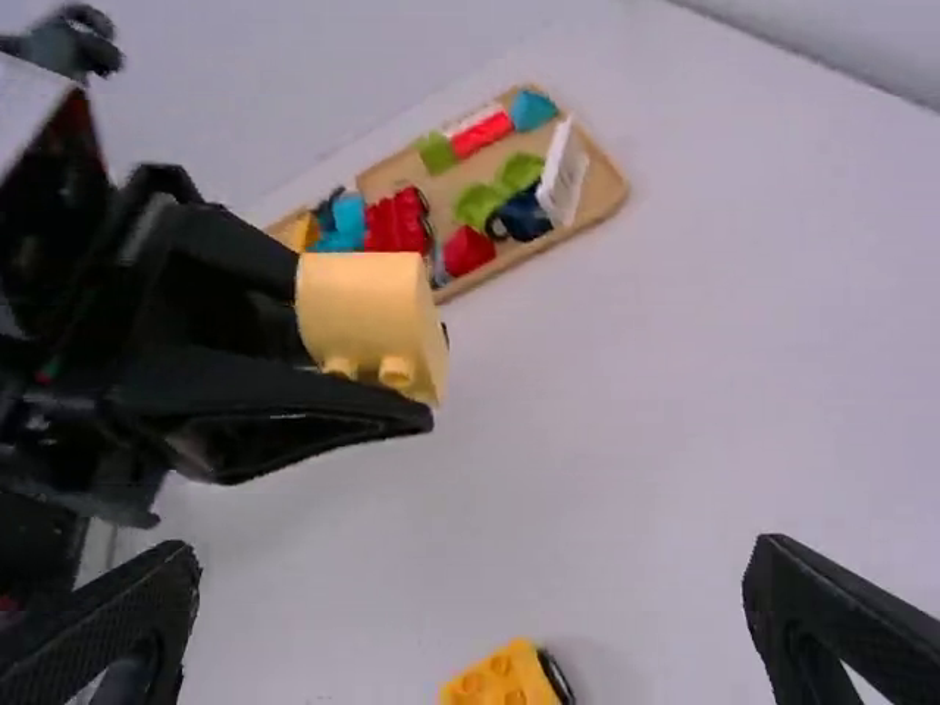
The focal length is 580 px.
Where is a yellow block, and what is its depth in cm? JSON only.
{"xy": [367, 312], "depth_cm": 14.5}
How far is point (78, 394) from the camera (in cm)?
13.9
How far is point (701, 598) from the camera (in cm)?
26.7
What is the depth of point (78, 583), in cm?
40.5
